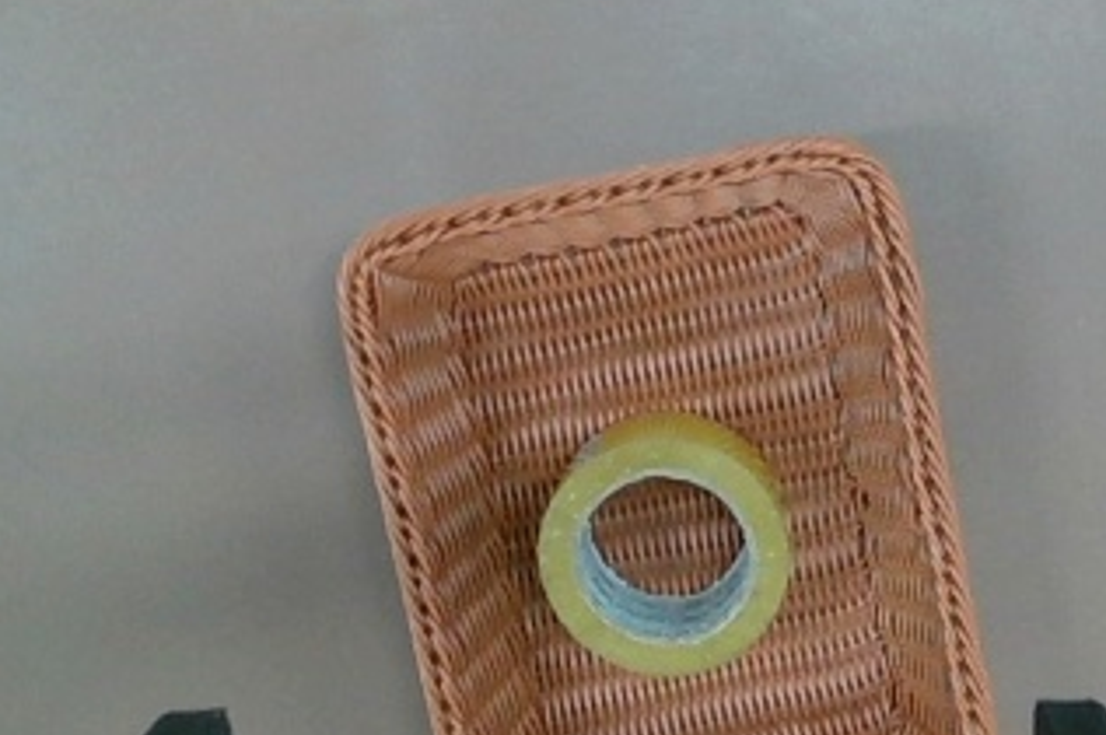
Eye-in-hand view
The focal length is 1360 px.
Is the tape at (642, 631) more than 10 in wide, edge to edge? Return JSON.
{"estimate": false}
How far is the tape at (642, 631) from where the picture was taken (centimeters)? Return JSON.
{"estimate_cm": 61.6}
